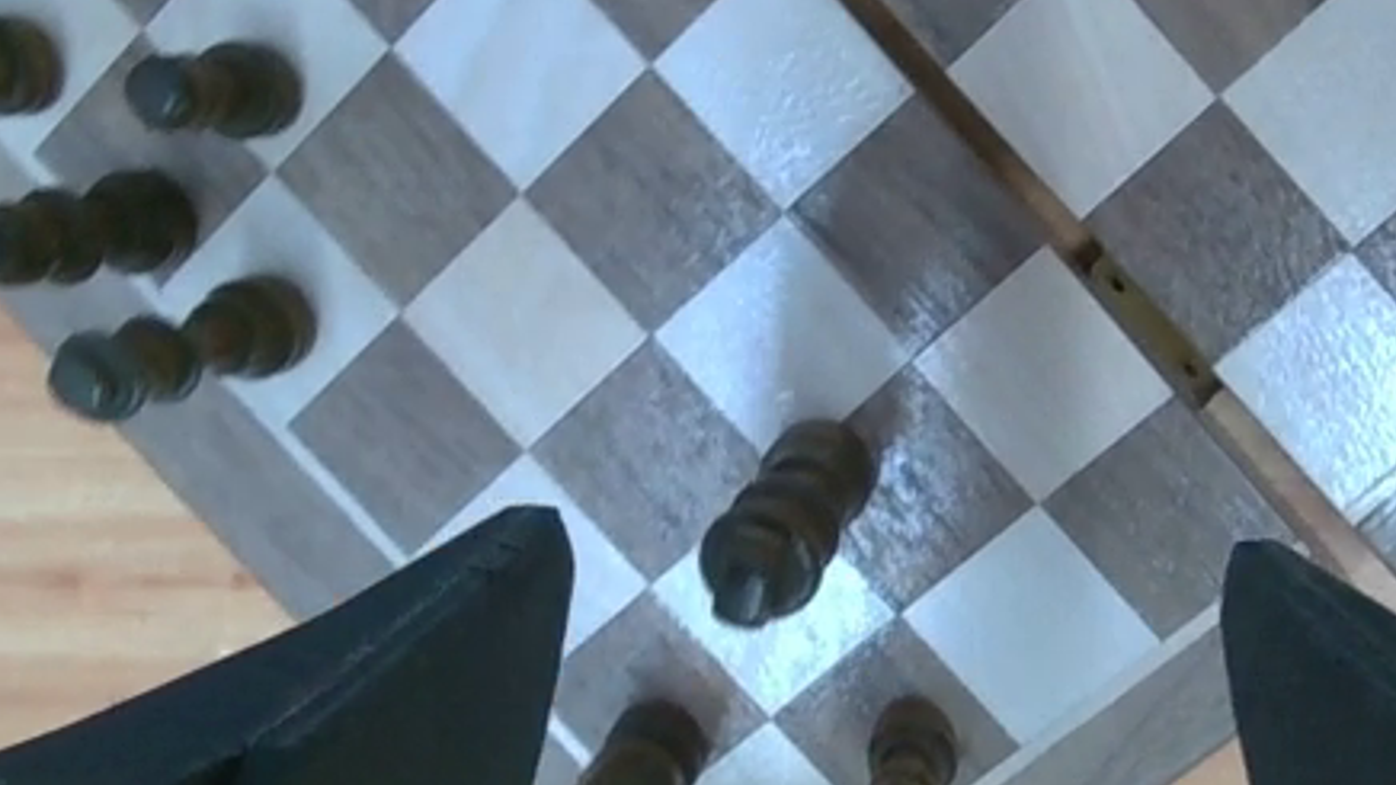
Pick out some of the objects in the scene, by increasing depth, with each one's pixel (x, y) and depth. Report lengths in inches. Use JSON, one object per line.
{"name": "black chess piece", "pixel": [766, 555], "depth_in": 6.8}
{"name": "black chess piece", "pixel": [232, 88], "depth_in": 8.2}
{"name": "black chess piece", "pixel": [248, 328], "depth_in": 8.5}

